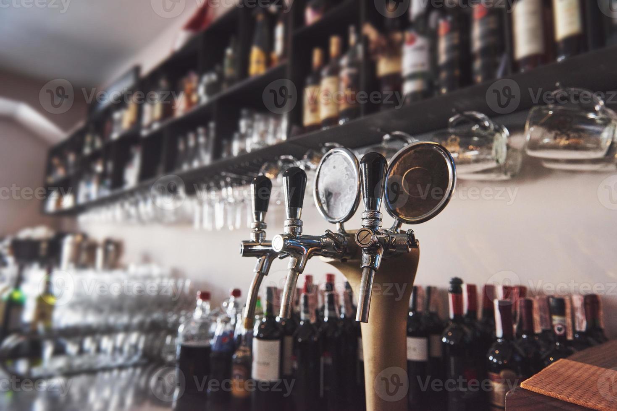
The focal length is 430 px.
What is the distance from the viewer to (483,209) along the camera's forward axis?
3.88 ft

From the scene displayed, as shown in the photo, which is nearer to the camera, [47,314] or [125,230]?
[47,314]

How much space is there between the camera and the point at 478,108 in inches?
44.0

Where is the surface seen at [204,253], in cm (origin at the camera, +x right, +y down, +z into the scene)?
(-53, 25, 218)

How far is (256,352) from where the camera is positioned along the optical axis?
1.21 m

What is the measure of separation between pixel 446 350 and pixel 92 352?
5.82 feet

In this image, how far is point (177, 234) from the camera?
246 cm

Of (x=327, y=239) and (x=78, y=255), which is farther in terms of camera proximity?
(x=78, y=255)

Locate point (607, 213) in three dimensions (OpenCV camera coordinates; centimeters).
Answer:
(67, 2, 97)

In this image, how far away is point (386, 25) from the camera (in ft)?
4.68

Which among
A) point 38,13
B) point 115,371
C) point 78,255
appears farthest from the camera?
point 78,255

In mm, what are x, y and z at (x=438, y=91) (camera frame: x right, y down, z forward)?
(368, -323, 1214)

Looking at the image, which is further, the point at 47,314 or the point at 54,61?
the point at 54,61

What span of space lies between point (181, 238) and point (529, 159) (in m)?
1.86

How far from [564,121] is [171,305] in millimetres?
1778

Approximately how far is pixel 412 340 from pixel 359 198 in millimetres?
487

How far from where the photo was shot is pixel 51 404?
138 cm

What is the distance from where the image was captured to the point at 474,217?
47.3 inches

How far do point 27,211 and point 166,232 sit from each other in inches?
109

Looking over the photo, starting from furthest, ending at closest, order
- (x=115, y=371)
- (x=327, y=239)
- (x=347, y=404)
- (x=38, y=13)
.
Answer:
(x=38, y=13) > (x=115, y=371) > (x=347, y=404) > (x=327, y=239)

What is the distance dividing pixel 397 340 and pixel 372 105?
0.82m

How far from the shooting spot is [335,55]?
1.55 metres

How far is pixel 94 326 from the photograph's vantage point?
2.19 m
